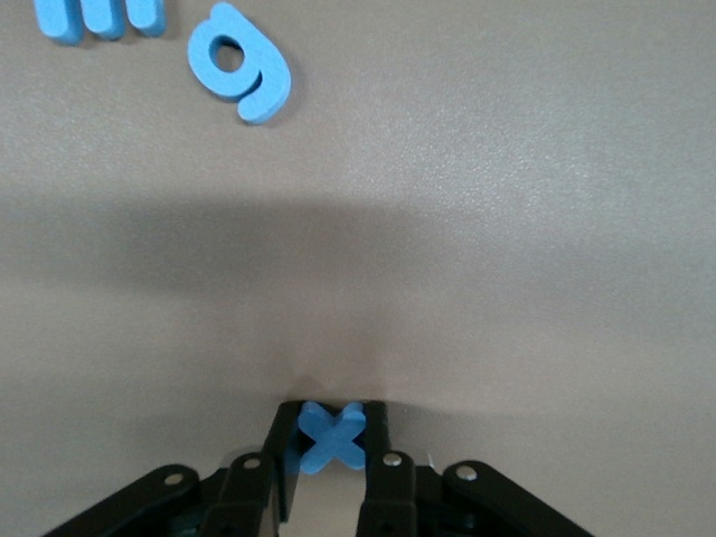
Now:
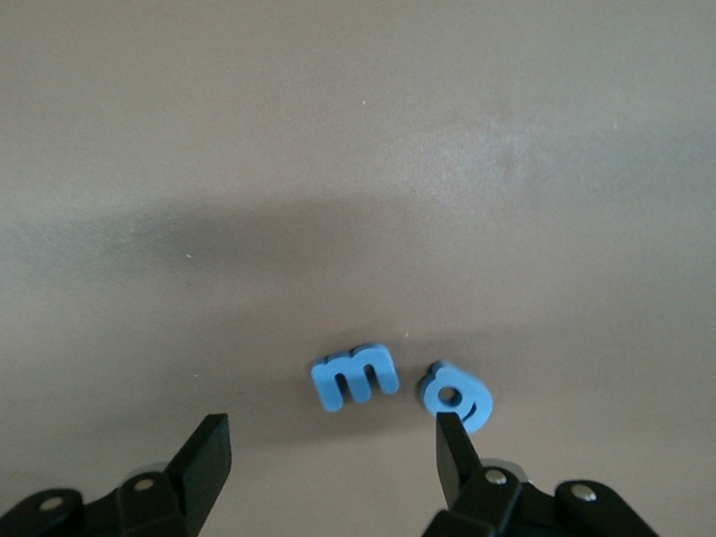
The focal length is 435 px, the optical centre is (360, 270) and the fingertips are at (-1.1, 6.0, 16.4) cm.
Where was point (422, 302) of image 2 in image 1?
out of view
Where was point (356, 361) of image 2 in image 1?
out of view
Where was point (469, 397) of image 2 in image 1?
[254, 61]
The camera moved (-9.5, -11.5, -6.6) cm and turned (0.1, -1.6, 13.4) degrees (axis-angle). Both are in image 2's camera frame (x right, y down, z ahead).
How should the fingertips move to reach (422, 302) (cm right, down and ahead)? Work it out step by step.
Match in image 1: out of view, so can't triangulate
Depth by eye ≈ 20.1 cm
Right of the camera = (x − centre x) × depth ÷ focal length = (422 − 360) × 20.1 ÷ 435 = 2.9 cm
Down from the camera = (y − centre y) × depth ÷ focal length = (302 − 270) × 20.1 ÷ 435 = 1.5 cm
From the fingertips = (right, down, depth) − fingertips = (2.9, 1.5, 20.1) − (-1.1, 6.0, 16.4) = (4.0, -4.5, 3.7) cm
Between the fingers? no
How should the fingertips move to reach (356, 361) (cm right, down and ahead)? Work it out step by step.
Match in image 1: out of view, so can't triangulate
Depth by eye ≈ 19.9 cm
Right of the camera = (x − centre x) × depth ÷ focal length = (356 − 360) × 19.9 ÷ 435 = -0.2 cm
Down from the camera = (y − centre y) × depth ÷ focal length = (361 − 270) × 19.9 ÷ 435 = 4.2 cm
From the fingertips = (right, down, depth) − fingertips = (-0.2, 4.2, 19.9) − (-1.1, 6.0, 16.4) = (0.9, -1.8, 3.5) cm
Between the fingers? no
